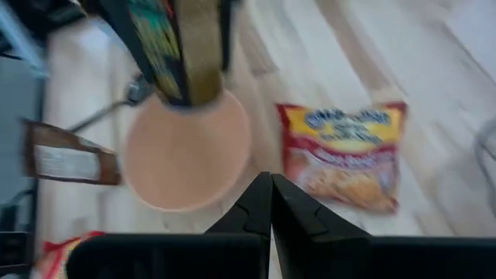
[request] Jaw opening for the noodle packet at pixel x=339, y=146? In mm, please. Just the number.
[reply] 116
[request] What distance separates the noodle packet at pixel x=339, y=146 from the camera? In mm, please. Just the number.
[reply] 248
